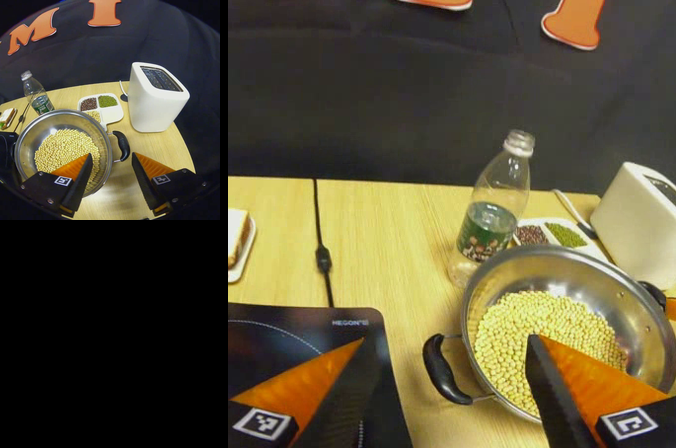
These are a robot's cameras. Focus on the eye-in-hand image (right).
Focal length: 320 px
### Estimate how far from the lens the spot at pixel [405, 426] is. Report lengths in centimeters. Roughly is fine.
21 cm

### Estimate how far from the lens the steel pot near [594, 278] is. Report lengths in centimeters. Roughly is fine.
37 cm

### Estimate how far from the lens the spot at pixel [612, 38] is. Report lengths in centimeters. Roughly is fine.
47 cm

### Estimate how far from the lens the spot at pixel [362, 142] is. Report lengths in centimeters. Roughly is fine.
56 cm

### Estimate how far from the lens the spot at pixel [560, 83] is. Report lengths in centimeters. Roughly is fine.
54 cm

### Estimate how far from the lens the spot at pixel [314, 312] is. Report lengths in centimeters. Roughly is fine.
28 cm

